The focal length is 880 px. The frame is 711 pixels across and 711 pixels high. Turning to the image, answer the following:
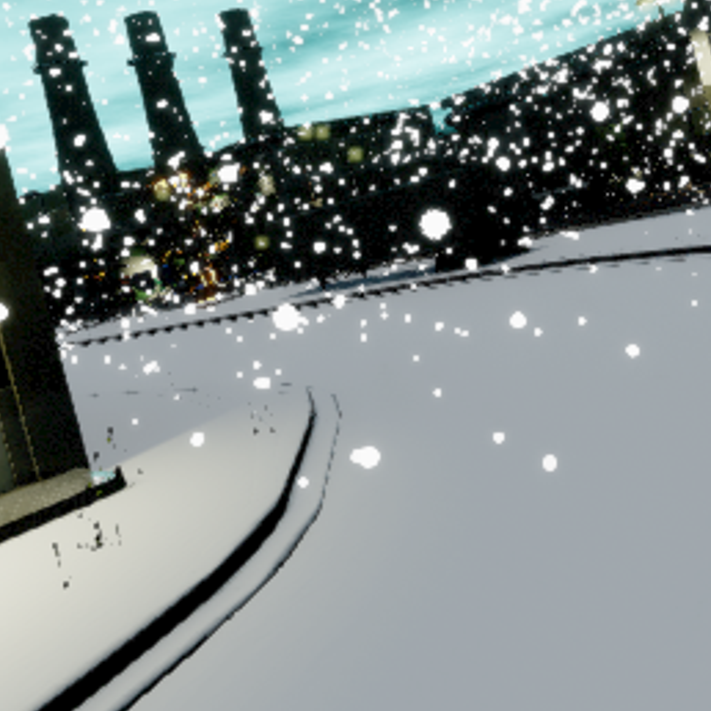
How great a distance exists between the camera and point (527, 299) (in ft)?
72.5

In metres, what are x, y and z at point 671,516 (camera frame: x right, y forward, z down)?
(2.67, 7.41, 1.34)

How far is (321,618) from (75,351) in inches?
1820

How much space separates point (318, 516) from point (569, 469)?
9.54ft

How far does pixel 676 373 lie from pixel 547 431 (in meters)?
2.10

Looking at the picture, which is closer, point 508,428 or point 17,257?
point 508,428

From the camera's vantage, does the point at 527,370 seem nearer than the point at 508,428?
No

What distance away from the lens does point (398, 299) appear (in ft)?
103

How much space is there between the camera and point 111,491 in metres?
13.6

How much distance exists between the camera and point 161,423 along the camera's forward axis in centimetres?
1837

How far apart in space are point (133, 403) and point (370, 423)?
9673mm

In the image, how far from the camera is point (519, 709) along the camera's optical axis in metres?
5.70

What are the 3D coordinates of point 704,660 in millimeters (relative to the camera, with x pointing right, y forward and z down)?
(2123, 5439, 1809)

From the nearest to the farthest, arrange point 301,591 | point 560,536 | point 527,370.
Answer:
point 560,536
point 301,591
point 527,370

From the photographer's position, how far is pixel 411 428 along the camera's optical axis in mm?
13060

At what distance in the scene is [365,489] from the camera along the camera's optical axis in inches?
433

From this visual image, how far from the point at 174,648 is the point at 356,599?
4.87ft

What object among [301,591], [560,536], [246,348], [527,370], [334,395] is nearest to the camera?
[560,536]

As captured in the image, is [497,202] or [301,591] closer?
[301,591]

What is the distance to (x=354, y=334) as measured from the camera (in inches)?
994

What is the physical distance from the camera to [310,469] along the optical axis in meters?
12.3

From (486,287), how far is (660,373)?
15560 mm

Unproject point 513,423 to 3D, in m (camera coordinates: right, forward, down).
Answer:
(2.11, 11.65, 0.84)
